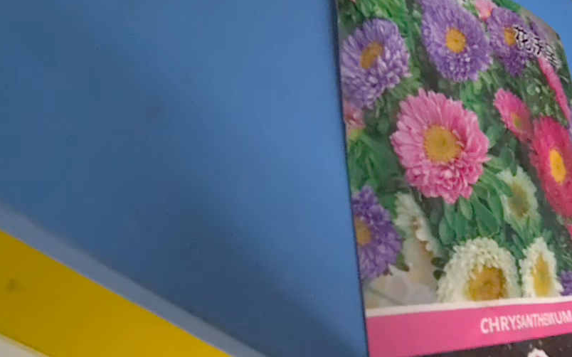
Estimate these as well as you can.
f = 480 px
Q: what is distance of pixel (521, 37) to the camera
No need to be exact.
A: approximately 18 cm
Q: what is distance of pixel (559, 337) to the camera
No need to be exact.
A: approximately 13 cm
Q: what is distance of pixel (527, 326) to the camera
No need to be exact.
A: approximately 12 cm
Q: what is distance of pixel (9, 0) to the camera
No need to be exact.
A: approximately 10 cm
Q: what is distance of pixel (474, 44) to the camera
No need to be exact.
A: approximately 16 cm
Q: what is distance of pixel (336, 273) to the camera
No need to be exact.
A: approximately 11 cm
